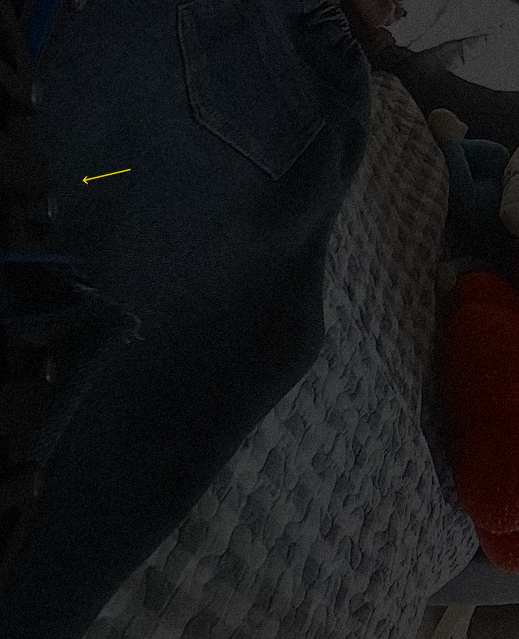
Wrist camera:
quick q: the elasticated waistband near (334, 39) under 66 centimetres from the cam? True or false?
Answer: true
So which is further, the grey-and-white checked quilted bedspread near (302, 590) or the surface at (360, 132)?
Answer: the surface at (360, 132)
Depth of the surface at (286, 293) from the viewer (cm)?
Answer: about 26.2 centimetres
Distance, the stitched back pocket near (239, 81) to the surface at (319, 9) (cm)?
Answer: about 15.3 centimetres
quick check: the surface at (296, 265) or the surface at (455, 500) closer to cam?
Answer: the surface at (296, 265)
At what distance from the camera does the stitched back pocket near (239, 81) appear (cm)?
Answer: about 27.7 centimetres
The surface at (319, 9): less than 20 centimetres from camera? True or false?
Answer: false
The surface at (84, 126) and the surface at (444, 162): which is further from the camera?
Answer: the surface at (444, 162)
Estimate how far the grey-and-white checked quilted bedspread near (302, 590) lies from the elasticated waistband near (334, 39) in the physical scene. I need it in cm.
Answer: about 38.4 centimetres
